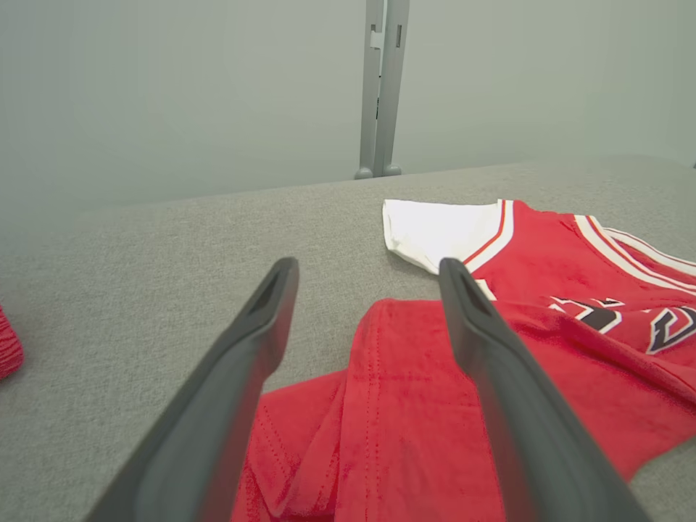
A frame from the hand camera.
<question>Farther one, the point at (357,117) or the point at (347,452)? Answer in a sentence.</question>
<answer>Between the point at (347,452) and the point at (357,117), the one that lies farther from the camera is the point at (357,117).</answer>
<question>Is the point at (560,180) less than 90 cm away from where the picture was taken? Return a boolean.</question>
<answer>True</answer>
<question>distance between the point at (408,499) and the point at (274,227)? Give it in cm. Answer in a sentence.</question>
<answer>The segment joining the point at (408,499) and the point at (274,227) has a length of 24.8 cm.</answer>
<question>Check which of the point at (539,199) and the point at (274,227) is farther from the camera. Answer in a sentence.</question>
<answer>In this photo, of the point at (539,199) and the point at (274,227), the more distant one is the point at (539,199).</answer>
